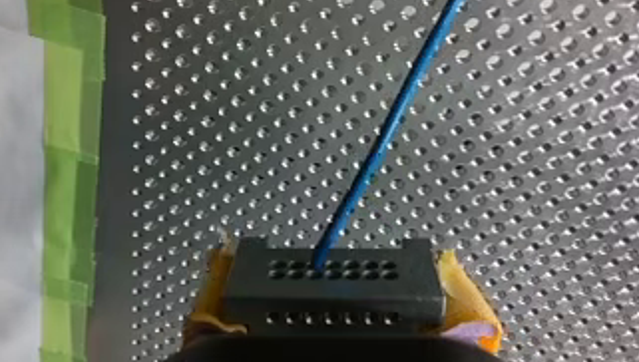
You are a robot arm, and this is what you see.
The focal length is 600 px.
Where along the depth axis is the point at [532, 14], counting from the camera? I need it in centimetres. Answer: About 36.6 cm
What is the distance between the point at [612, 60] and the point at [468, 52], measured point to point? I need it in centimetres. Answer: About 8.8 cm
Now find how far the point at [419, 134] is from the perforated table at pixel [598, 178]. I need it in centimetres. Answer: About 12.8 cm
Estimate how far from the lens the perforated table at pixel [598, 178] is. I need it in centimetres. Answer: About 41.5 cm
How far from the camera would you say the point at [419, 134] is? I need it in centimetres. Answer: About 41.1 cm
What is the depth value of the point at [612, 60]? I need it in centimetres. Answer: About 37.5 cm
